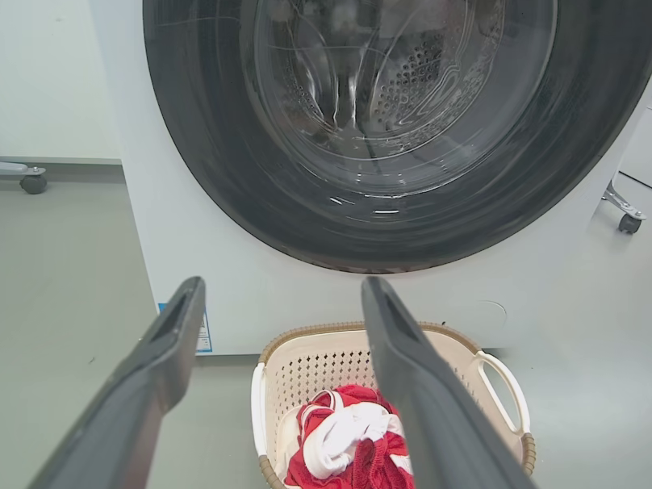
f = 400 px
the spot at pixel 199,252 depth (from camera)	52.6 cm.
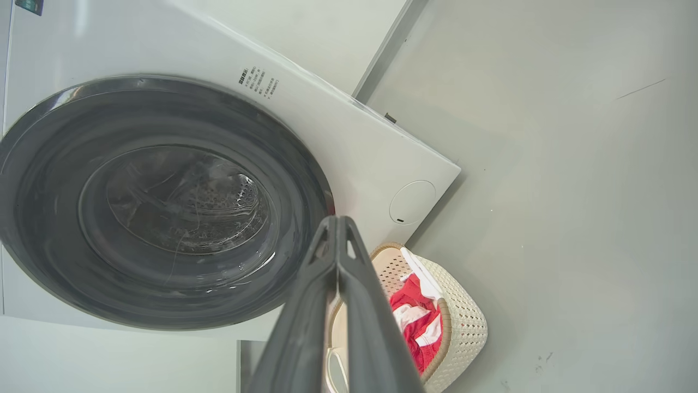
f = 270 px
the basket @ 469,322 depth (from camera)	40.3 cm.
